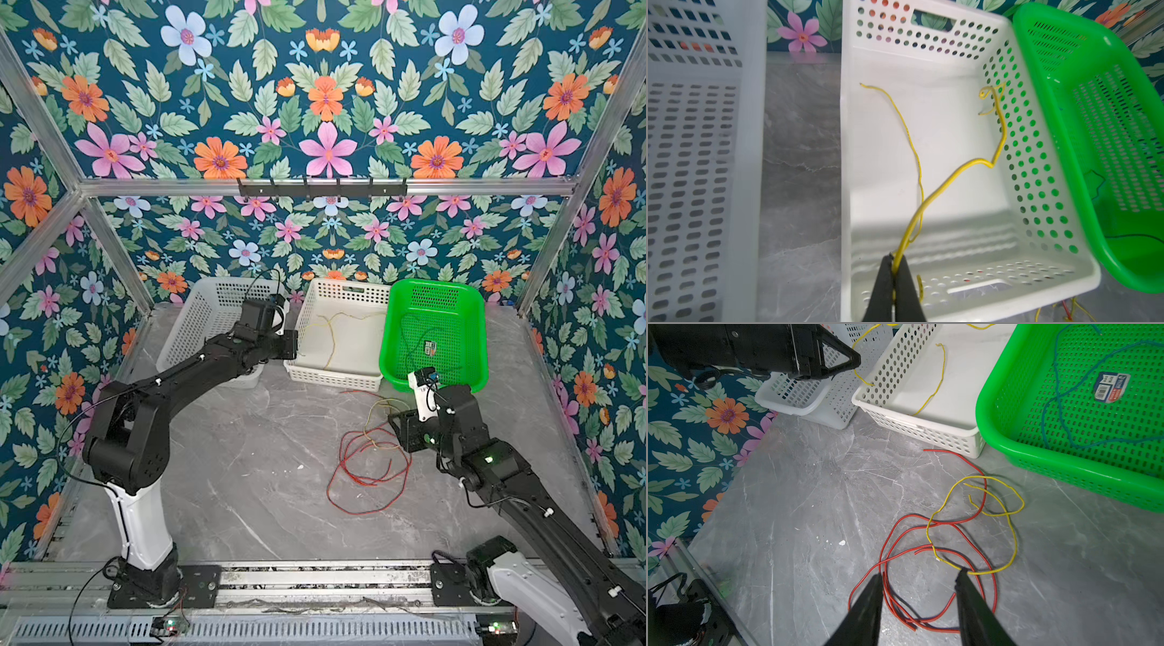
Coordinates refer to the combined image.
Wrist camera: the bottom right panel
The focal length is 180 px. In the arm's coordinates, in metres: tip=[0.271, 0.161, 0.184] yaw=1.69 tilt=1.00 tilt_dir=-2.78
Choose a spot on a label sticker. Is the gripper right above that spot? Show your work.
Label sticker: pixel (1109, 388)
Where the gripper would land: (960, 584)
Error right in the image ≈ 0.237 m
Error up in the image ≈ 0.237 m
Image right, in the arm's axes = (cos(yaw), sin(yaw)) = (cos(1.69), sin(1.69)) = (-0.119, 0.993)
Image up, in the arm's axes = (-sin(yaw), cos(yaw)) = (-0.993, -0.119)
Move = error right · image right + error up · image up = 0.237 · (-0.119, 0.993) + 0.237 · (-0.993, -0.119) = (-0.264, 0.207) m
Target = tip + move = (0.271, 0.161) + (-0.264, 0.207) = (0.007, 0.368) m
Distance to move = √((-0.264)² + 0.207²) = 0.335 m
Lined up (within 0.02 m)? 0.335 ≥ 0.02, so no
